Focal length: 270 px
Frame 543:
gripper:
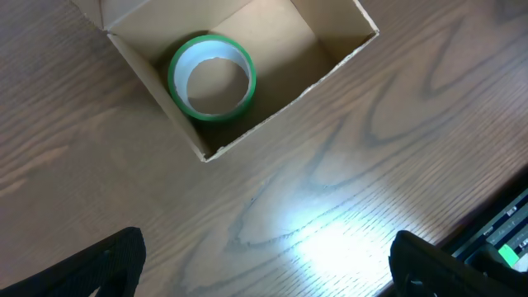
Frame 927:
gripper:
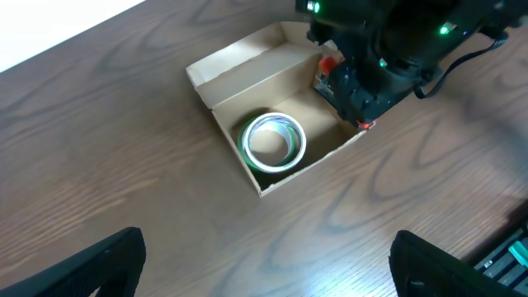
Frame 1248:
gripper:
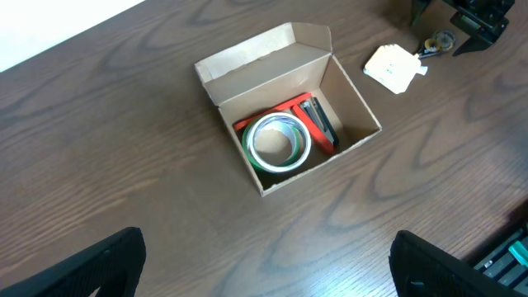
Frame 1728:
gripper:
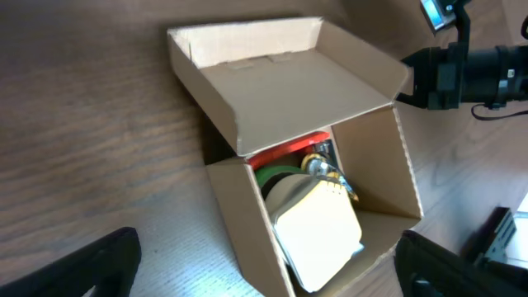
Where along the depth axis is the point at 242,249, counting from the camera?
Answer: 27.0 centimetres
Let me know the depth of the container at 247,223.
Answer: 23.0 centimetres
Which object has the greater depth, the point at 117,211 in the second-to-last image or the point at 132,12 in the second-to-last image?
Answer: The point at 132,12 in the second-to-last image
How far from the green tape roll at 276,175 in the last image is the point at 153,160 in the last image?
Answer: 12.0 centimetres
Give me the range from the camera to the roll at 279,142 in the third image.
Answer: 47.0 centimetres
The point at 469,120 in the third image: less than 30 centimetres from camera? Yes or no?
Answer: No
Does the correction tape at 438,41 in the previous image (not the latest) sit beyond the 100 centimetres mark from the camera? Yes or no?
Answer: No
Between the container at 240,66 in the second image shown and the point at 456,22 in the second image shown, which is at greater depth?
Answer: The container at 240,66 in the second image shown
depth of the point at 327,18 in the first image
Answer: 28.8 centimetres
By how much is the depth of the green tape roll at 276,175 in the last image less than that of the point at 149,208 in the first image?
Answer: 6.1 centimetres
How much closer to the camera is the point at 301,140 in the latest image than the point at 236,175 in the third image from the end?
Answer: 14.1 centimetres
